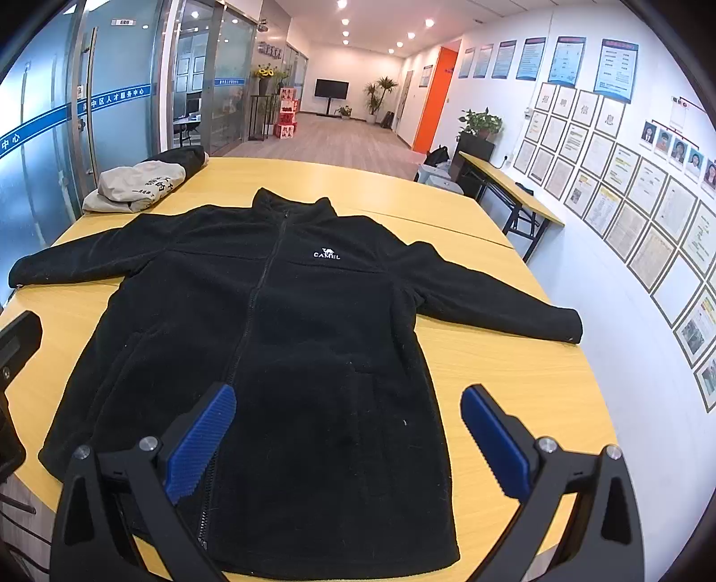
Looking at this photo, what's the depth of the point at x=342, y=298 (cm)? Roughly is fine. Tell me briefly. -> Along the camera's viewing axis, the point at x=342, y=298 is 46 centimetres out.
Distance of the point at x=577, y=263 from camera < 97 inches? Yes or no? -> yes
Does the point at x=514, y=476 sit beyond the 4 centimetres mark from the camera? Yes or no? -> yes
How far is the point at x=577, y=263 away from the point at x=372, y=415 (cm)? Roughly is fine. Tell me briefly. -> The distance separating the point at x=577, y=263 and the point at x=372, y=415 is roughly 186 centimetres.
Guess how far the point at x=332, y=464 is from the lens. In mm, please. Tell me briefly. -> The point at x=332, y=464 lies at roughly 250 millimetres from the camera.
